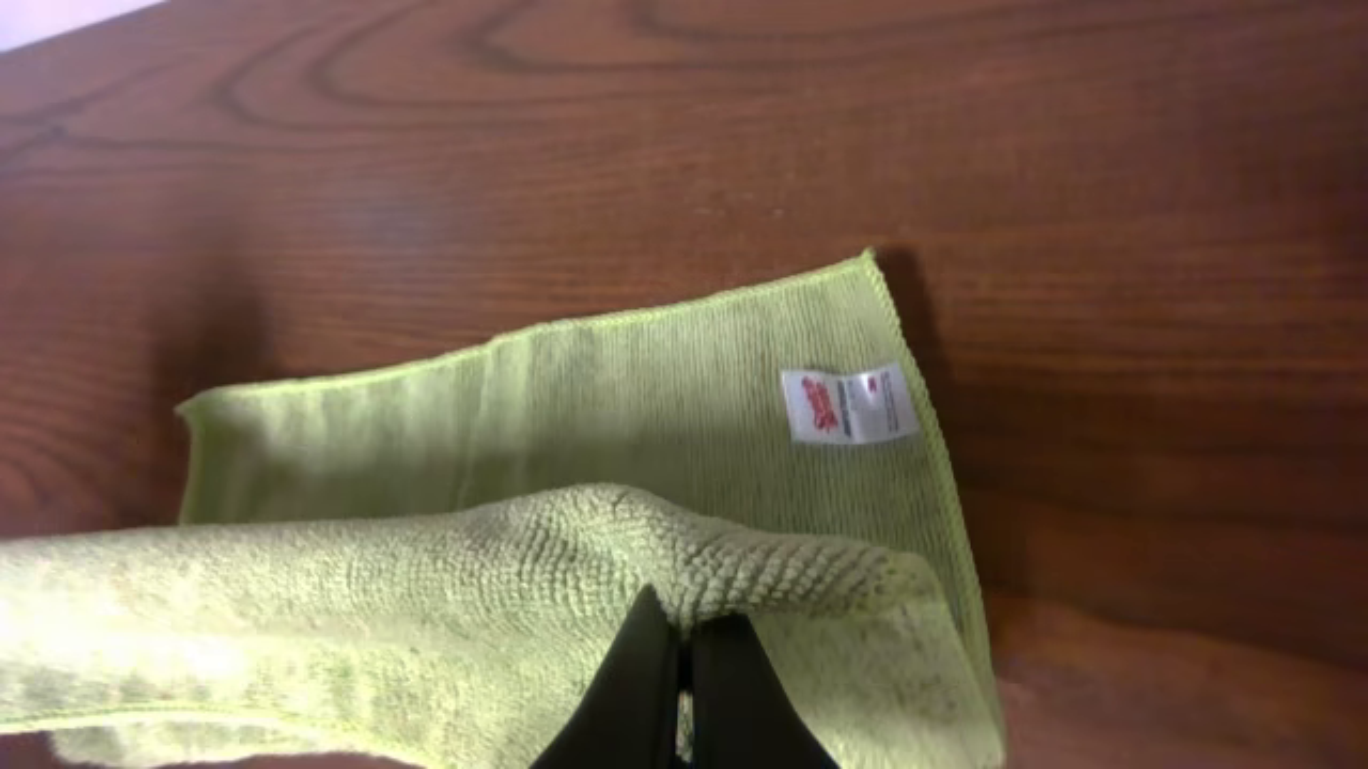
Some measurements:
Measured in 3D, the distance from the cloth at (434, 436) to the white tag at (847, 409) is 15 cm.
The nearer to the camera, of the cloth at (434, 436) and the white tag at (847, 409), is the white tag.
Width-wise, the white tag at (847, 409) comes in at 2 cm.
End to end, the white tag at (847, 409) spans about 3 cm.
